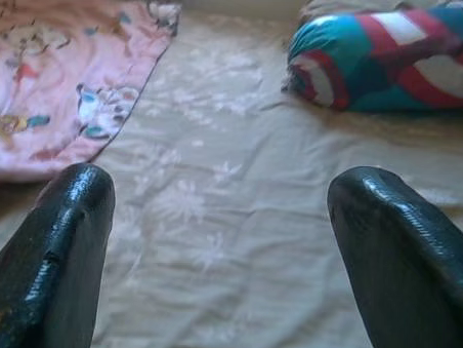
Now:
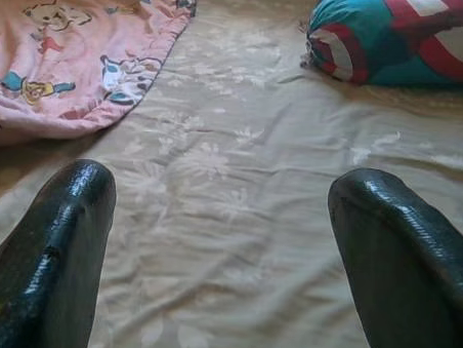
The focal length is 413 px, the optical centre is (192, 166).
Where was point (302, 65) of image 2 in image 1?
[283, 90]
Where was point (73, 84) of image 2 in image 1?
[47, 117]
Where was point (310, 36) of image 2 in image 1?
[291, 62]
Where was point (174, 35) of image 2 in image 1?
[154, 58]
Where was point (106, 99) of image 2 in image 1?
[80, 134]
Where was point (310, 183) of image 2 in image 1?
[288, 224]
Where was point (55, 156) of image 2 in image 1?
[26, 201]
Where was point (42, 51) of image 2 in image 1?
[17, 80]
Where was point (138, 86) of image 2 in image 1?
[115, 118]
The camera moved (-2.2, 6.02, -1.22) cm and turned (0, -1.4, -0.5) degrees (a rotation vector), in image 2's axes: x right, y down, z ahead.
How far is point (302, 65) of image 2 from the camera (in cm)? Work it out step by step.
In image 1: (283, 90)
Lens distortion: small
Without the rotation = (283, 90) rotated by (0, 1.4, 0.5) degrees = (294, 90)
Disparity in y = 90 - 65 = 25 px
Pixels from centre = 90 - 166 = -76 px
Depth = (focal length × move down - pixels from centre × move ahead) / disparity = (413 × 6.02 - (-76) × (-1.22)) / 25 = (2486.26 - 92.72) / 25 = 2393.54 / 25 = 95.7 cm
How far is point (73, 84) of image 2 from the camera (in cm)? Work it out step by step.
In image 1: (47, 117)
Lens distortion: small
Without the rotation = (47, 117) rotated by (0, 1.4, 0.5) degrees = (59, 116)
Disparity in y = 116 - 84 = 32 px
Pixels from centre = 116 - 166 = -50 px
Depth = (focal length × move down - pixels from centre × move ahead) / disparity = (413 × 6.02 - (-50) × (-1.22)) / 32 = (2486.26 - 61) / 32 = 2425.26 / 32 = 75.8 cm
